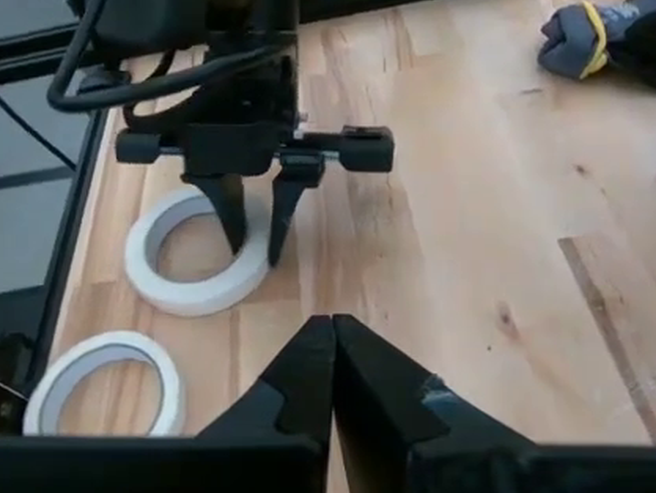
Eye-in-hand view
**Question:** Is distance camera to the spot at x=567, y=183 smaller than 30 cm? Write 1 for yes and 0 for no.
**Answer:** 0

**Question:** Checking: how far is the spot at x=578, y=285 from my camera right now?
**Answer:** Approximately 34.0 cm.

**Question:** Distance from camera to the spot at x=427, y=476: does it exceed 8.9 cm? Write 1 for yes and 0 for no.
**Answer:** 0

